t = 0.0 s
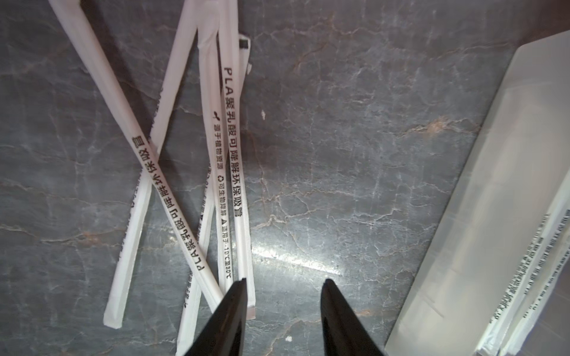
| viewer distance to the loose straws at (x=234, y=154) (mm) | 135 |
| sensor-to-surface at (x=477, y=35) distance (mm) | 157 |
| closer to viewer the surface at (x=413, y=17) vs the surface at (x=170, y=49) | surface at (x=170, y=49) |
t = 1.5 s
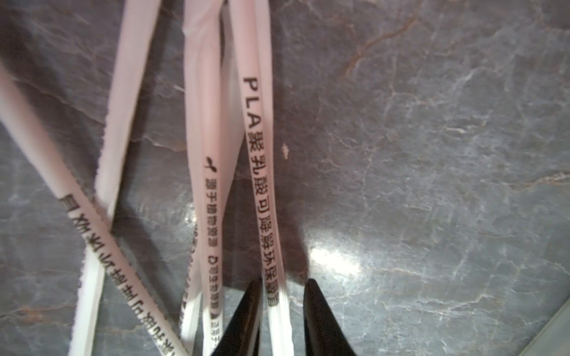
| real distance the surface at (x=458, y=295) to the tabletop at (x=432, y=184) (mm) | 66 |
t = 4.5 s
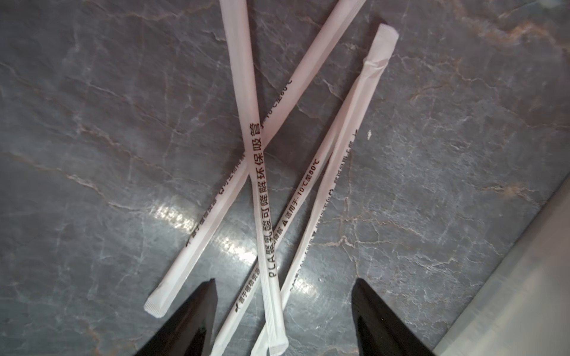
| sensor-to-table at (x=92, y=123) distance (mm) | 106 |
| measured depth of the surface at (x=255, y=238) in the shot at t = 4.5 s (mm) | 135 |
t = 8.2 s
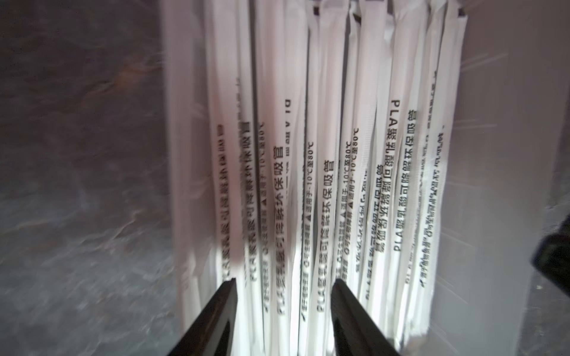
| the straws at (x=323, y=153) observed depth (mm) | 117 |
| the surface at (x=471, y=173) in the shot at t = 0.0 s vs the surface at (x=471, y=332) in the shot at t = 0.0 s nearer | surface at (x=471, y=332) in the shot at t = 0.0 s |
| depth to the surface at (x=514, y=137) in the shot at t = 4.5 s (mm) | 157 |
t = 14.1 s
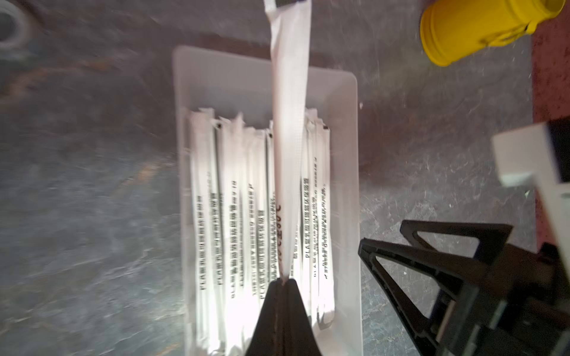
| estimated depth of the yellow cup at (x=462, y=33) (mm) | 279 |
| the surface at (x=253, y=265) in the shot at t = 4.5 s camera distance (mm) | 139 |
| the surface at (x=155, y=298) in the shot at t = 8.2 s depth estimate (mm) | 127 |
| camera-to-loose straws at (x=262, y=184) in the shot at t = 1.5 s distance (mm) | 74 |
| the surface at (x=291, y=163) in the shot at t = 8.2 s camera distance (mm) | 115 |
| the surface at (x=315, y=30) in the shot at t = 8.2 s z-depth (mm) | 105 |
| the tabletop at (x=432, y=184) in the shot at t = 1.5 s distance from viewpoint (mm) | 90 |
